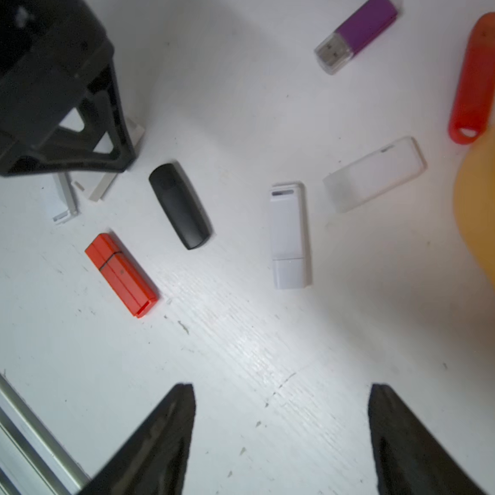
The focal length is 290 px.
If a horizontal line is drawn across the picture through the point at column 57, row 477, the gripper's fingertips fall above it.
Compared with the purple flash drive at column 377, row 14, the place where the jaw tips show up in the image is lower.
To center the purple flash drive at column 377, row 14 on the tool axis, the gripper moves 0.056 m right and 0.118 m up.
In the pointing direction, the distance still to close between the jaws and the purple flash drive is 0.130 m.
